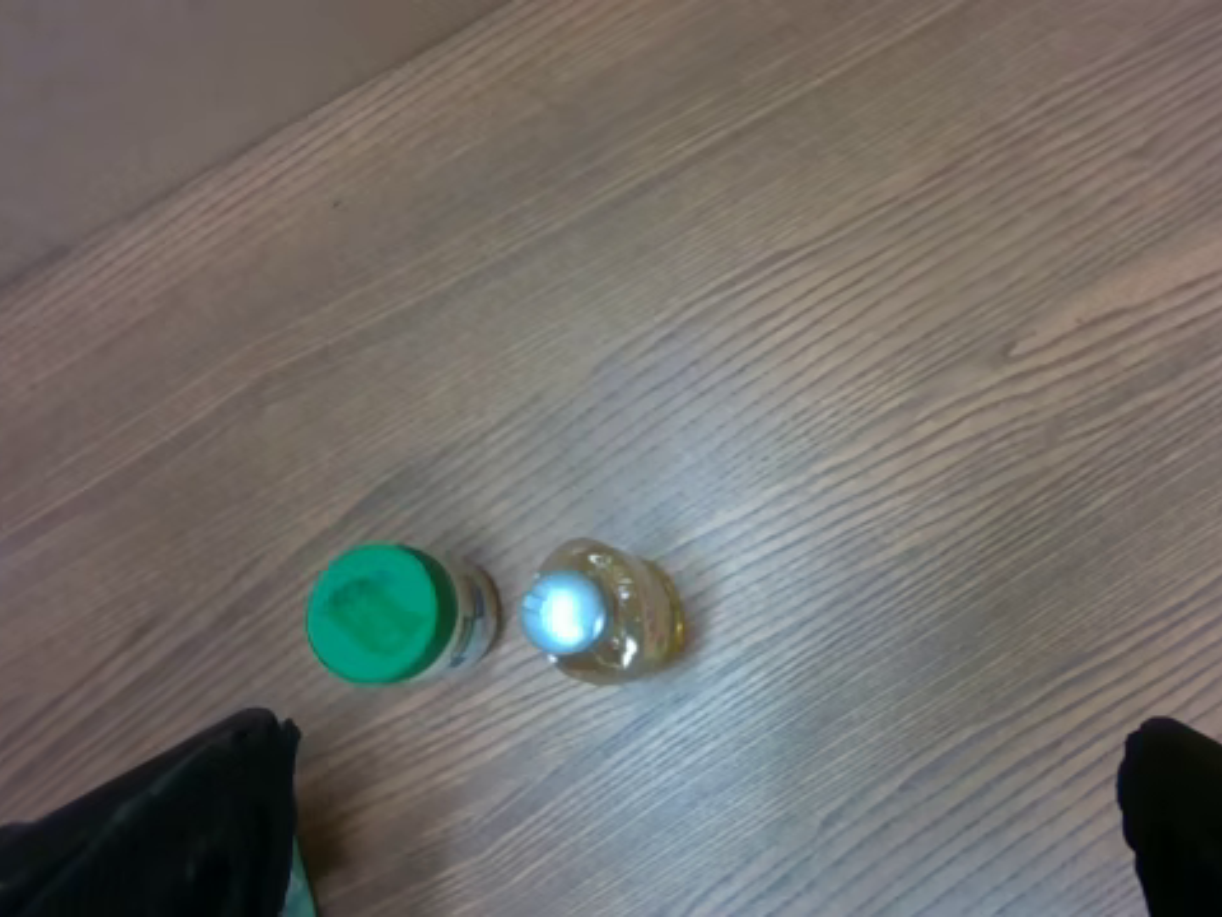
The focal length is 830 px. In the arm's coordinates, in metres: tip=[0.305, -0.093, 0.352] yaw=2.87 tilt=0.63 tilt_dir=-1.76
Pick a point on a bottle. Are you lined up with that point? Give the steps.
Bottle: pixel (602, 620)
Spot straight below the gripper: (773, 652)
Offset right in the picture ≈ -0.075 m
Offset up in the picture ≈ 0.016 m
Picture right, in the arm's axes = (cos(yaw), sin(yaw)) = (cos(2.87), sin(2.87)) = (-0.963, 0.268)
Picture up, in the arm's axes = (-sin(yaw), cos(yaw)) = (-0.268, -0.963)
Move = offset right × picture right + offset up × picture up = -0.075 × (-0.963, 0.268) + 0.016 × (-0.268, -0.963) = (0.068, -0.036) m
Goal = tip + move = (0.305, -0.093) + (0.068, -0.036) = (0.373, -0.129) m
Length of the move = √(0.068² + (-0.036)²) = 0.077 m
Lined up (within 0.02 m)? 0.077 ≥ 0.02, so no
